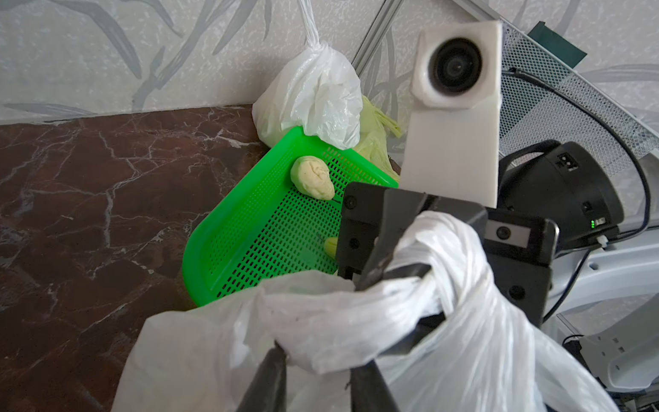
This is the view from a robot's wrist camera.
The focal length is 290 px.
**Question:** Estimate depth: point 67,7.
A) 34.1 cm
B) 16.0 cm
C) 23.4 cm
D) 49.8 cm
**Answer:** A)

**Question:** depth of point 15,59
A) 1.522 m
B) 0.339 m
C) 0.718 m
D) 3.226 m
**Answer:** B)

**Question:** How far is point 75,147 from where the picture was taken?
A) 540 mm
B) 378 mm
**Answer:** B)

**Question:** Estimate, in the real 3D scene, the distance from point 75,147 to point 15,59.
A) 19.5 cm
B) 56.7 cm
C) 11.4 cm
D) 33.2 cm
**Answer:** C)

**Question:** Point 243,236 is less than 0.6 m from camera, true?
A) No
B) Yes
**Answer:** B)

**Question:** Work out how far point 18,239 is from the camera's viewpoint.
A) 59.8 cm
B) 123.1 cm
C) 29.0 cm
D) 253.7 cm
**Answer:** C)

